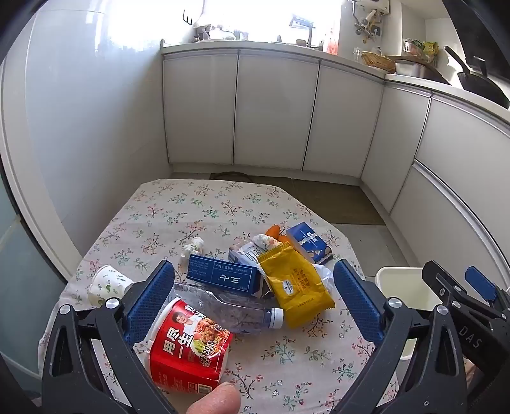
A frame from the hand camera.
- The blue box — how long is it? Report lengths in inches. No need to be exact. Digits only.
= 4
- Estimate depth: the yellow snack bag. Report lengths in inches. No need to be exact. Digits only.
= 11
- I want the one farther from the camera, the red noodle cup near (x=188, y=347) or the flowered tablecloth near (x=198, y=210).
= flowered tablecloth
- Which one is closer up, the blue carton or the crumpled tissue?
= blue carton
